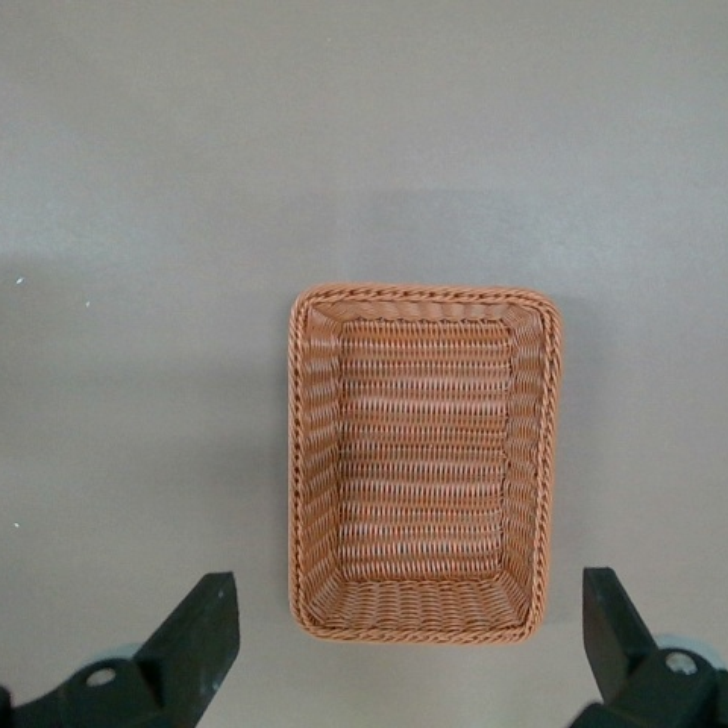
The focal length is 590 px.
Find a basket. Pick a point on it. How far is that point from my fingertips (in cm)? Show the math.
Where the fingertips would meet: pixel (411, 580), depth ≈ 16.4 cm
Basket: pixel (423, 463), depth ≈ 59.5 cm
Forward = object depth − fingertip depth = 59.5 − 16.4 = 43.1 cm
Right of the fingertips ≈ -1.5 cm
Down from the fingertips ≈ 3.8 cm
Distance = √(forward² + right² + down²) = √(43.1² + (-1.5)² + 3.8²) = 43.3 cm
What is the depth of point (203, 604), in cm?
13.1
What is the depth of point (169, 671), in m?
0.11
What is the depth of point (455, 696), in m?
0.63
